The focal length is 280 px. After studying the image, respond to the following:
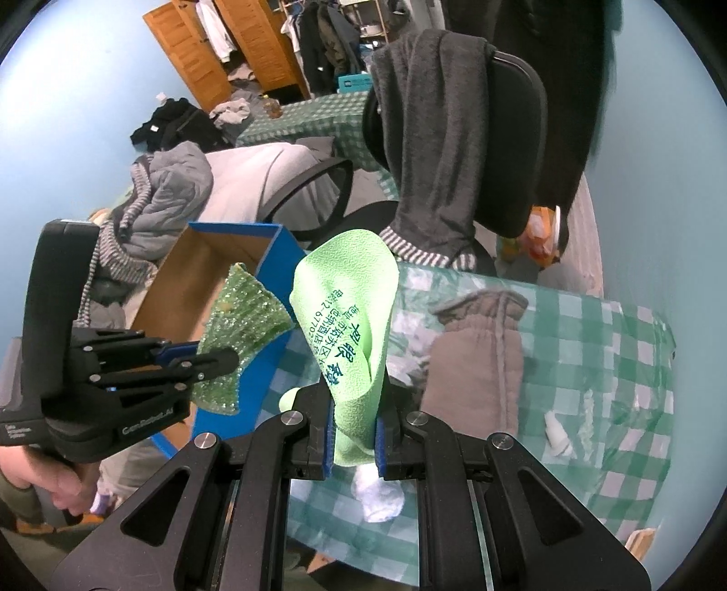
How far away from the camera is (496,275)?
0.57 meters

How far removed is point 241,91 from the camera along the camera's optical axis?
1905 mm

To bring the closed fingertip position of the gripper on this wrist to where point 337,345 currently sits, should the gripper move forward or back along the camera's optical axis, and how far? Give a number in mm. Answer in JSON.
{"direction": "back", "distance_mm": 35}

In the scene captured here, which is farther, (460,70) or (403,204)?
(403,204)

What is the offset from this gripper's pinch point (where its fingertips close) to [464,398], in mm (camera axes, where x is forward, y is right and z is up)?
(83, 94, -51)

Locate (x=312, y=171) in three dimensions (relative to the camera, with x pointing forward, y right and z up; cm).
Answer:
(67.8, -10.3, 32.2)

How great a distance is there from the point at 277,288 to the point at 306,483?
24.1cm

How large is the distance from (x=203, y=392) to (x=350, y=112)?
1599 mm

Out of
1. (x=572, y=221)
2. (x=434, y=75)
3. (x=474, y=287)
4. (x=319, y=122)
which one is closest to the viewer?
(x=474, y=287)

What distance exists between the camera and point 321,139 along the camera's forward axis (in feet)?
4.69

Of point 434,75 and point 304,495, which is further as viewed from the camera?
point 434,75

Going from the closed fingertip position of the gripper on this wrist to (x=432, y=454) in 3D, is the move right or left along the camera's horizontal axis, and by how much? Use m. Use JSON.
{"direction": "right", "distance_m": 0.020}

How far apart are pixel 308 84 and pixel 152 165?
4.845 feet

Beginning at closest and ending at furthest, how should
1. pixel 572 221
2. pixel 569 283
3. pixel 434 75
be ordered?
pixel 434 75 < pixel 569 283 < pixel 572 221

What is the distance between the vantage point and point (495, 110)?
36.5cm

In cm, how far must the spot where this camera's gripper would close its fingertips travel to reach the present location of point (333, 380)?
4.1

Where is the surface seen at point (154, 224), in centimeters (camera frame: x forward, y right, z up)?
(95.1, -83.7, 29.8)

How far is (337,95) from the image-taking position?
155.1cm

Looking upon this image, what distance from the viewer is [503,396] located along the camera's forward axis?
0.20 m

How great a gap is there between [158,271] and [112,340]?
0.29 meters

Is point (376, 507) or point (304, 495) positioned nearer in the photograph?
point (376, 507)

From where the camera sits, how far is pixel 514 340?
0.21 m

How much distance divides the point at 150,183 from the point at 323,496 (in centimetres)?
140.9

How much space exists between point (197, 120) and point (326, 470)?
224.8 centimetres

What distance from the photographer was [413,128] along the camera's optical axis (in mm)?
507

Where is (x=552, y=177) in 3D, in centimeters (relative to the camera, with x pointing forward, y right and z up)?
(74.6, 71.4, 41.5)

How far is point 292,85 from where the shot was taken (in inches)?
73.68
